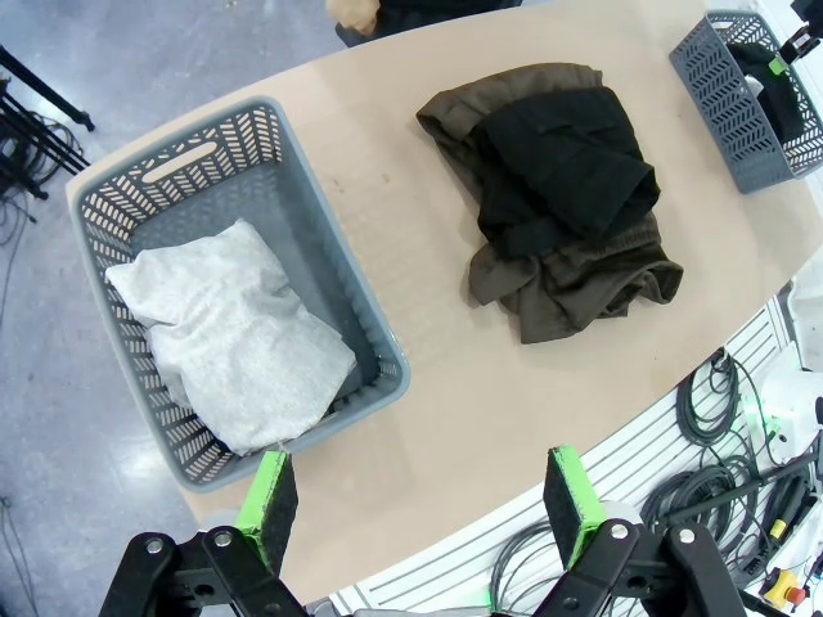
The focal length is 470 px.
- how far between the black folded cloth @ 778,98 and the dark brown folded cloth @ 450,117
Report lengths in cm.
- distance from the black folded cloth @ 778,98 to the dark brown folded cloth @ 450,117 is roughly 55.3 cm
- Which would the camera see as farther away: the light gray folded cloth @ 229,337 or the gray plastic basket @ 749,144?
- For the light gray folded cloth @ 229,337 versus the gray plastic basket @ 749,144, the deeper object is the gray plastic basket.
